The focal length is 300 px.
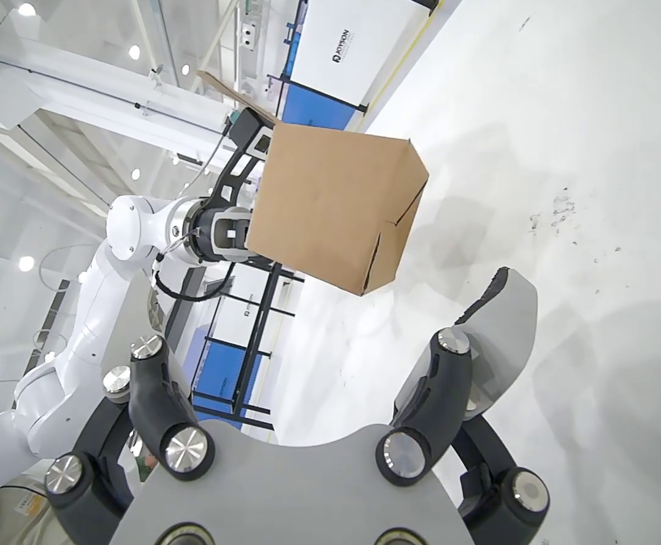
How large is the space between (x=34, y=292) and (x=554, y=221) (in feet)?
16.296

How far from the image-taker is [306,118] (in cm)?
361.3

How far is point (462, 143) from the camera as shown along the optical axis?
24.2 cm

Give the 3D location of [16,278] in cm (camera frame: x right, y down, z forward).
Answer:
(-366.7, 8.8, 306.2)

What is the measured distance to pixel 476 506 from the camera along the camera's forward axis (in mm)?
72

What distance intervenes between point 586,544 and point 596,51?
0.697ft

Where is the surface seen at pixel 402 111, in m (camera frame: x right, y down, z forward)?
(0.098, -0.222, 0.405)

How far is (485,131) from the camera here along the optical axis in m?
0.217

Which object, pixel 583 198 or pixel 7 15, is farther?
pixel 7 15

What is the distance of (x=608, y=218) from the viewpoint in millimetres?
120

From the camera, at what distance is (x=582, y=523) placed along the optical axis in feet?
0.323

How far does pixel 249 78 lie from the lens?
14.825 ft

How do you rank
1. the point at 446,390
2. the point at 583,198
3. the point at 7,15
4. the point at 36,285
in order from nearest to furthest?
the point at 446,390 < the point at 583,198 < the point at 7,15 < the point at 36,285

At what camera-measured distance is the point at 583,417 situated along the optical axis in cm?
11.0

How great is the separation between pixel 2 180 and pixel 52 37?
1.602 meters

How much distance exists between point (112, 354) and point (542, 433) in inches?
6.43

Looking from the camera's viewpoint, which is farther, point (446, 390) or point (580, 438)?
point (580, 438)

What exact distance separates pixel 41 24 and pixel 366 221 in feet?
14.375

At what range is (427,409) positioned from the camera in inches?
2.67

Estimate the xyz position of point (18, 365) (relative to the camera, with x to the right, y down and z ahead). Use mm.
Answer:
(-3835, 1162, 3243)

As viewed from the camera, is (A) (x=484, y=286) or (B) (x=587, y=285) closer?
(B) (x=587, y=285)

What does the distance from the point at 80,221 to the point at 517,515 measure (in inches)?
205.01

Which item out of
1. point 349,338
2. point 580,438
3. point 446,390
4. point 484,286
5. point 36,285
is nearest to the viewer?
point 446,390
